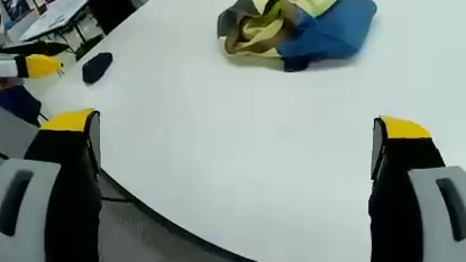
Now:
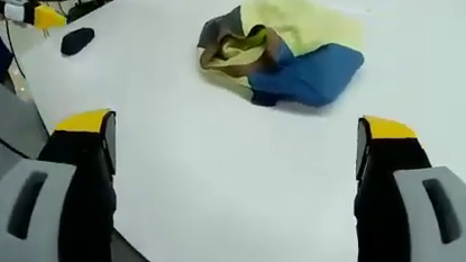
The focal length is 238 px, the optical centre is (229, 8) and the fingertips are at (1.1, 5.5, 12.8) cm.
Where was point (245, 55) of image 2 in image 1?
[266, 31]
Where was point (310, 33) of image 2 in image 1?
out of view
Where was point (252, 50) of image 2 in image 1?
[271, 24]
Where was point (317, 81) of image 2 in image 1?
[339, 33]
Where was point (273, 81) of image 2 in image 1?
[299, 45]
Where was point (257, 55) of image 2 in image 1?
[278, 27]
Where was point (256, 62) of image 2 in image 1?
[279, 32]
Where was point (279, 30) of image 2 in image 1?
out of view
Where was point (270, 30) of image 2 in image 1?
[283, 2]
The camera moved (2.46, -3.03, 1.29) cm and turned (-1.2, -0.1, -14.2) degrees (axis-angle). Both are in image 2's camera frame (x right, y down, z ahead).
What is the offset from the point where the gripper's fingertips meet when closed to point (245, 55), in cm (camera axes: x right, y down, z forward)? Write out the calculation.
In image 1: (266, 31)
Lens distortion: small
Corrected for the turn = (266, 31) rotated by (1.2, 0.1, 14.2) degrees = (260, 34)
Disparity in y = 34 - 55 = -21 px
Pixels from centre = 34 - 8 = 26 px
Depth = (focal length · move down - pixels from centre · move ahead) / disparity = (238 · (-3.03) - 26 · 1.29) / (-21) = (-721.14 - 33.54) / (-21) = -754.68 / (-21) = 35.9 cm
Right of the camera = (x - centre x) · depth / focal length = (245 - 229) · 35.9 / 238 = 2.4 cm
Down from the camera = (y - centre y) · depth / focal length = (55 - 8) · 35.9 / 238 = 7.1 cm
From the fingertips = (right, down, depth) - fingertips = (2.4, 7.1, 35.9) - (1.1, 5.5, 12.8) = (1.3, 1.6, 23.1) cm
Between the fingers? no
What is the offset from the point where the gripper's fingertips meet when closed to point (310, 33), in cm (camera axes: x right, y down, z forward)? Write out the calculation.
In image 1: out of view, so can't triangulate
Estimated depth ≈ 34.3 cm
Right of the camera ≈ 12.3 cm
Down from the camera ≈ 3.7 cm
From the fingertips = (right, down, depth) - fingertips = (12.3, 3.7, 34.3) - (1.1, 5.5, 12.8) = (11.2, -1.8, 21.5) cm
Between the fingers? no
